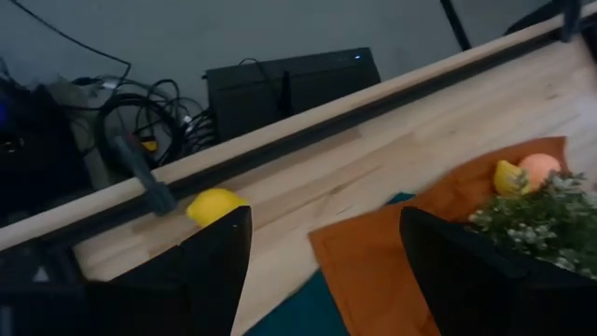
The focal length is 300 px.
From the end effector fingertips to the yellow lemon seen at (x=215, y=204) it is 222 mm.
